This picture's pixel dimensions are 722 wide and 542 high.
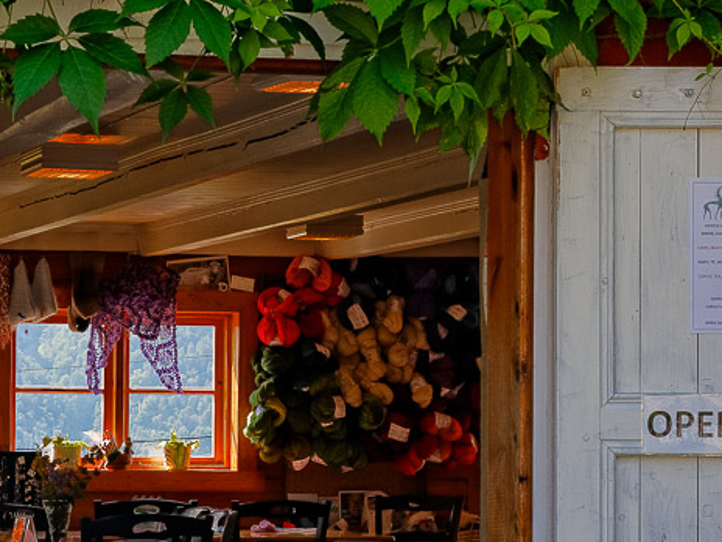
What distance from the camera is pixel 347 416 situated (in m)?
10.7

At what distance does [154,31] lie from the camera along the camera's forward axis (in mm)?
3419

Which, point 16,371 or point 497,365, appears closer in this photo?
point 497,365

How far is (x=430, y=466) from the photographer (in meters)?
11.3

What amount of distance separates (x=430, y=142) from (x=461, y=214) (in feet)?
6.95

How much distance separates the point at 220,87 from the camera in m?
5.66

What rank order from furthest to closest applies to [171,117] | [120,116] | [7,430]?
1. [7,430]
2. [120,116]
3. [171,117]

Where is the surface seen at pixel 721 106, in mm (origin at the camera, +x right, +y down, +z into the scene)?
(759, -345, 3787)

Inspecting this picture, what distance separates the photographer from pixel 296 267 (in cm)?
1051

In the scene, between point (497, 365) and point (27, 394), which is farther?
point (27, 394)

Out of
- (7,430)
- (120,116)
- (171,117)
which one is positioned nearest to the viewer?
(171,117)

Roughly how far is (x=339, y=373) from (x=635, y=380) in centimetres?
695

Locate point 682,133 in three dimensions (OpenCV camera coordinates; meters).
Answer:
(0.68, -0.29, 3.78)

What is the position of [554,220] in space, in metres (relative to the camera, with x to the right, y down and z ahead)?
(0.41, -0.11, 3.75)

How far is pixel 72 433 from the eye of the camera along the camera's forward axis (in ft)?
35.6

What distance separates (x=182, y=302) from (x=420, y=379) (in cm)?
160

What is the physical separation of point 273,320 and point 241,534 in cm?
180

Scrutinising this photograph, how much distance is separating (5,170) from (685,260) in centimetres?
495

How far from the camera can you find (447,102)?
3.59 m

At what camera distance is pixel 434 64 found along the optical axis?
3611mm

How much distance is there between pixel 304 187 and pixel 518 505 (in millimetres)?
4733

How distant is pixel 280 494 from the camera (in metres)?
11.1

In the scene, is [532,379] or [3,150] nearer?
[532,379]
